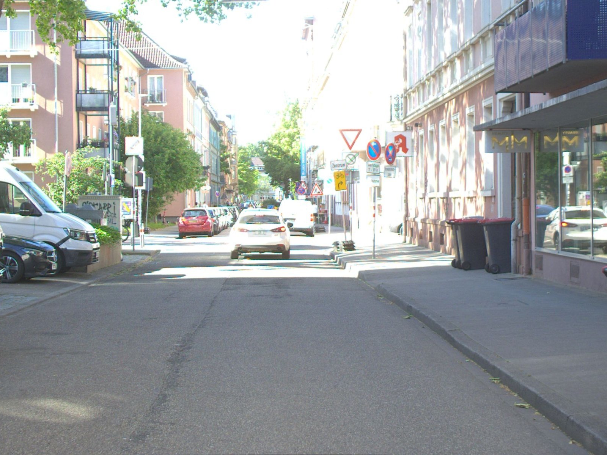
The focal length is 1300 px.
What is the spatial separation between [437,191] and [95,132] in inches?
1382

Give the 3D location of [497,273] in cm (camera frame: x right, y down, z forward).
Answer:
(379, 90, 2545)

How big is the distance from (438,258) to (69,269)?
1079 cm

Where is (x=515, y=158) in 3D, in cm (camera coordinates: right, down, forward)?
(438, -141, 2688)

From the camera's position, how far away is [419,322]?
1749cm

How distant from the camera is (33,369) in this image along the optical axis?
1257 centimetres

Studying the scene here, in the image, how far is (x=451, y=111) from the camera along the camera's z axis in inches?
1434

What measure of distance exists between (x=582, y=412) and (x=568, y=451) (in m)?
0.91

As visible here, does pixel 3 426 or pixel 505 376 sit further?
pixel 505 376

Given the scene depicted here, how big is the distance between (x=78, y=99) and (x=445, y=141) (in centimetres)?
3327

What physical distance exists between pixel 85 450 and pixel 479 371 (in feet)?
16.7

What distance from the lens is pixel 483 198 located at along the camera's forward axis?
99.3 feet

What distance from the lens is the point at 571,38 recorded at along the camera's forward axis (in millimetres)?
17001

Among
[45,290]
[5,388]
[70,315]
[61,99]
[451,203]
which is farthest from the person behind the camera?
[61,99]

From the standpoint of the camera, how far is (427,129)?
1662 inches

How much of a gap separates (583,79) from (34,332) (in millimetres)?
8586

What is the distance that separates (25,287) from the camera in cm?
2509

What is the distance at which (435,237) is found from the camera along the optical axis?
132ft

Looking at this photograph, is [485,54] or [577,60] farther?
[485,54]

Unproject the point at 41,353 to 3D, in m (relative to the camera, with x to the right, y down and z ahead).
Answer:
(-2.82, 1.35, 14.00)

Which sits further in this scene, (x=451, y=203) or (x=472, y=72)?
(x=451, y=203)

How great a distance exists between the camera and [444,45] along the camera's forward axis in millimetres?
38588

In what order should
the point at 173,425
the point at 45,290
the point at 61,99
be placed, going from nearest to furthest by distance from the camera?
the point at 173,425
the point at 45,290
the point at 61,99
